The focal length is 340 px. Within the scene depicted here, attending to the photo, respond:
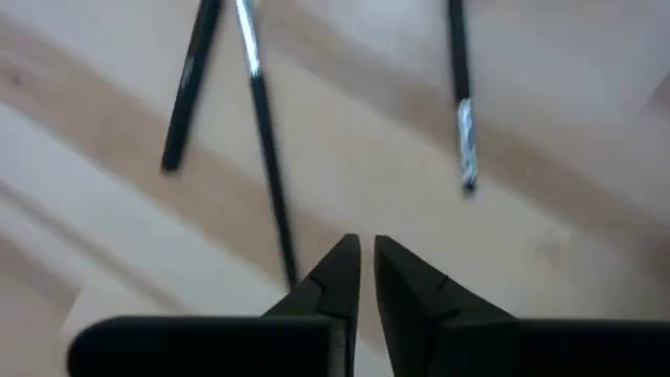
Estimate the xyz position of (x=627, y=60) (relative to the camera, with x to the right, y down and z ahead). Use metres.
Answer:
(0.114, -0.050, 0.131)

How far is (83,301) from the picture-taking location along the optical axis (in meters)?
0.176

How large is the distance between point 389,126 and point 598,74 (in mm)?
83

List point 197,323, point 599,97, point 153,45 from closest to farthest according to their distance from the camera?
point 197,323
point 599,97
point 153,45

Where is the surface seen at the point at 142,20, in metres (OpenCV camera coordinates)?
(-0.089, -0.078, 0.155)

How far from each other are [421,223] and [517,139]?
0.052 meters

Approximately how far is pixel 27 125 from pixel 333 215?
0.160 metres

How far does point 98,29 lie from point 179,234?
0.339 ft

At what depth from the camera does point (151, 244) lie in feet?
0.549

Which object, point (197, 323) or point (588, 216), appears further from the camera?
point (588, 216)

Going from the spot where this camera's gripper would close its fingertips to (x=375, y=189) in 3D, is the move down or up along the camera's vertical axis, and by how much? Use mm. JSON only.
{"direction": "up", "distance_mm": 19}

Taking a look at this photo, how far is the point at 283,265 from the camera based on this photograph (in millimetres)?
159

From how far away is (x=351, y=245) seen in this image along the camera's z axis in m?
0.096

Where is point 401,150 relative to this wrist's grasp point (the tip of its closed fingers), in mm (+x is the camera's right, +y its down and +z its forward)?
(18, -36, 37)

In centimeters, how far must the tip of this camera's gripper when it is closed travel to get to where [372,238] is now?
4.4

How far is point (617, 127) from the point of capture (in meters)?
0.134

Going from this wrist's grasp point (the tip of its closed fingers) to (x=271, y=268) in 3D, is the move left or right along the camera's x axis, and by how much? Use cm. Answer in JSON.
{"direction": "left", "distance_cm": 4.0}

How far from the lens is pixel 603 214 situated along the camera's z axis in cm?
13.8

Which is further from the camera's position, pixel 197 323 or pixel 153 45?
pixel 153 45

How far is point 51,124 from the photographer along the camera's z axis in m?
0.167

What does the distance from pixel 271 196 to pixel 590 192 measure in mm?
135

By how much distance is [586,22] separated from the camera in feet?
0.432

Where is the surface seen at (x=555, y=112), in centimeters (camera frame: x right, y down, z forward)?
(8.9, -3.1, 13.7)

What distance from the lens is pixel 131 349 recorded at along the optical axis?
36mm

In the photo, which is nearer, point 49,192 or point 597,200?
point 597,200

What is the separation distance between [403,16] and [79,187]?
17.5 centimetres

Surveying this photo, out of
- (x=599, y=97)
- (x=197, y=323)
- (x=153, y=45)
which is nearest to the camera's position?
(x=197, y=323)
